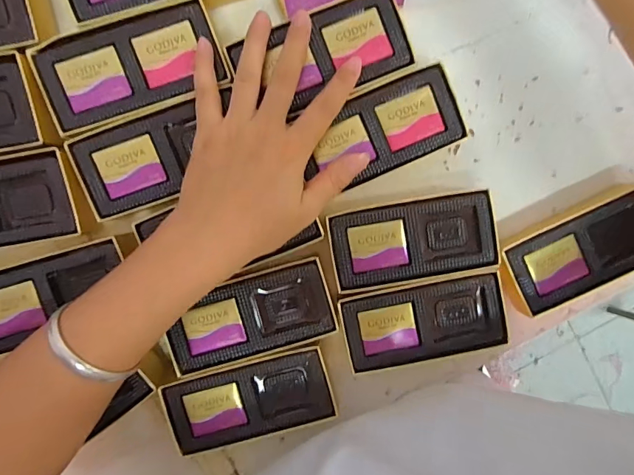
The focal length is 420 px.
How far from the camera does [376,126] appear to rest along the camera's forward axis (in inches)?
10.91

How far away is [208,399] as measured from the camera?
0.985 feet

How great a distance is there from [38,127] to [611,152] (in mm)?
403

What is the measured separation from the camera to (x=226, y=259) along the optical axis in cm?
25.4

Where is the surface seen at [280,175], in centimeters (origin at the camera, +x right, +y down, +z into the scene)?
(-2.2, -3.8, 25.8)

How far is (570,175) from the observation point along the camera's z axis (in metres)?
0.31

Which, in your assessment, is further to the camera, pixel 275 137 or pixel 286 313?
pixel 286 313

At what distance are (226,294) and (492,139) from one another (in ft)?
0.73

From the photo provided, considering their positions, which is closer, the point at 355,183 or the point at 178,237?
the point at 178,237

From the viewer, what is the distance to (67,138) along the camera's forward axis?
0.924ft

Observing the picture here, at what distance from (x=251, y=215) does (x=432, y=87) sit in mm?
146

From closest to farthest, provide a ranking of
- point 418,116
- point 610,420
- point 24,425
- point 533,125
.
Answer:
point 610,420
point 24,425
point 418,116
point 533,125

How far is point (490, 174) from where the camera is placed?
1.009 feet

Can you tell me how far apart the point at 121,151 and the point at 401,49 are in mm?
195

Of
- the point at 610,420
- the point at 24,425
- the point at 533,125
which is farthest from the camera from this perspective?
the point at 533,125

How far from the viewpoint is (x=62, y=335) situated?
0.24 metres

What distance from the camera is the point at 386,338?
0.29 m

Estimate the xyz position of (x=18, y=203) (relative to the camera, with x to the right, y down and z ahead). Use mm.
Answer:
(-194, -22, 290)

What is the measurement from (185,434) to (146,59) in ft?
0.83

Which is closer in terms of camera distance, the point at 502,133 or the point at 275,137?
the point at 275,137

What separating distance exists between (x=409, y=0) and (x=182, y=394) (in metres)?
0.32

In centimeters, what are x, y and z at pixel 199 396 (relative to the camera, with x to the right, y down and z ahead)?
(-8.1, 11.1, 30.1)

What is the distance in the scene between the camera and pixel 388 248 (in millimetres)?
286
